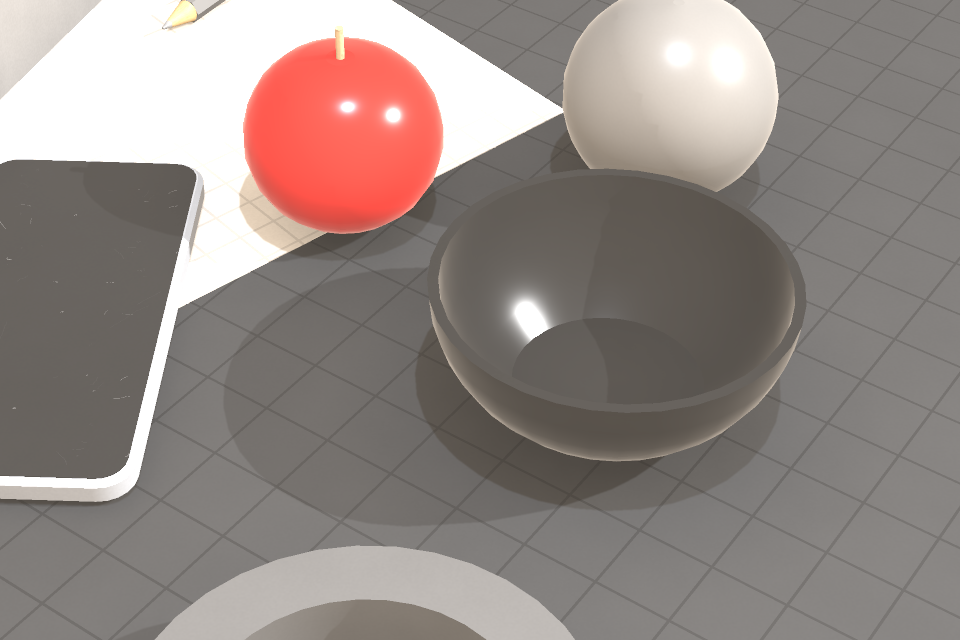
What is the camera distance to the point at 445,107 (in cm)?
62.1

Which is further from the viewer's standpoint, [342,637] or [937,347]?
[937,347]

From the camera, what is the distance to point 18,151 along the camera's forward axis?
0.60 metres

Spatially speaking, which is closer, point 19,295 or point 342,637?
point 342,637

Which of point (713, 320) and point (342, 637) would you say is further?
point (713, 320)

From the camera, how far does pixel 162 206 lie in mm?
564

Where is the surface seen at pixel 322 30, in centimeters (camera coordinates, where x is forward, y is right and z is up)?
(65.6, -5.6, 10.4)

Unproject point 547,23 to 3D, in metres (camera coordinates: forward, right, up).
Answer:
(0.663, 0.024, 0.107)

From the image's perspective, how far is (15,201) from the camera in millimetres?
565

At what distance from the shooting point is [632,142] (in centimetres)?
54.5

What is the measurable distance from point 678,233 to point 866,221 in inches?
3.19

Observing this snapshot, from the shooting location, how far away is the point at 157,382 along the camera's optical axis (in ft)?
1.67

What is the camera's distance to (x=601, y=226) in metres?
0.53

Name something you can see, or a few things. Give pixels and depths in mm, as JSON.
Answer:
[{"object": "ball", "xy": [671, 91], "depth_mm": 537}]

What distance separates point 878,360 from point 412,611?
17.4 cm

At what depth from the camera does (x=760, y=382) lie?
465 millimetres

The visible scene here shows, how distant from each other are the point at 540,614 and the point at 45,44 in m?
0.32

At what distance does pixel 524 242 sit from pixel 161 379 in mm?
111
